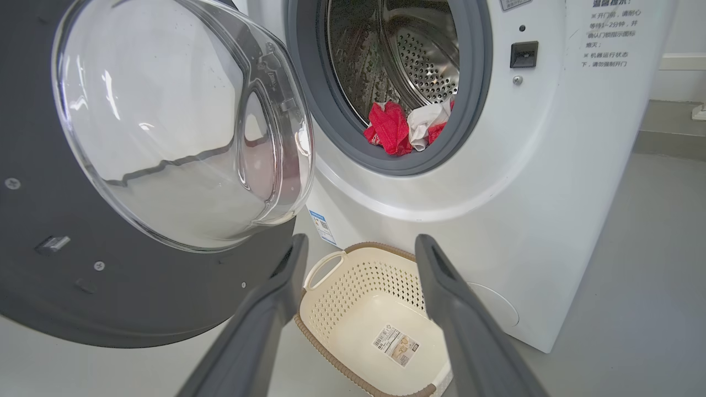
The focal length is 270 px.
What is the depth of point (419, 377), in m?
0.484
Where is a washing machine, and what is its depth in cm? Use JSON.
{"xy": [545, 64], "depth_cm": 23.5}
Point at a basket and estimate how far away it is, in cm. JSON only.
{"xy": [361, 318], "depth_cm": 60.9}
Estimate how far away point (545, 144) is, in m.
0.258
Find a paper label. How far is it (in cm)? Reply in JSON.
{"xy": [393, 342], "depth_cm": 54.6}
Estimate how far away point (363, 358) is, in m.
0.539
